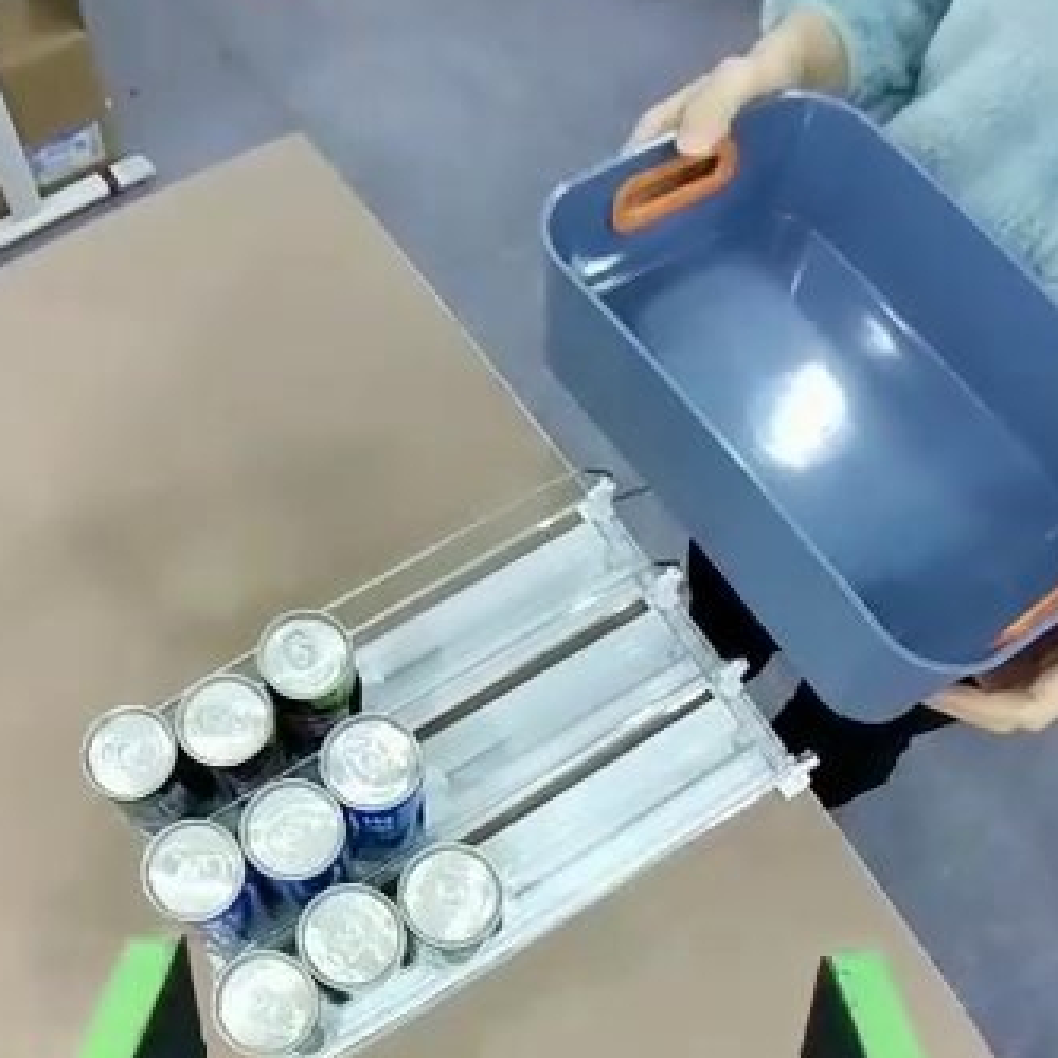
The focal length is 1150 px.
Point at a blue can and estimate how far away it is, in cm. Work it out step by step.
Pixel: (370, 760)
Edges: (338, 801), (421, 769)
Span in pixels = sqrt((421 - 338)^2 + (801 - 769)^2) = 89 px
True span: about 4.5 cm
Depth = focal length * true span / span in pixels = 1150 * 4.5 / 89 = 58.1 cm
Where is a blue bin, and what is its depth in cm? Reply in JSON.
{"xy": [843, 386], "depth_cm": 56.1}
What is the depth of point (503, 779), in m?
0.712
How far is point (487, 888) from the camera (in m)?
0.553
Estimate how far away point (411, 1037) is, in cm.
65.8
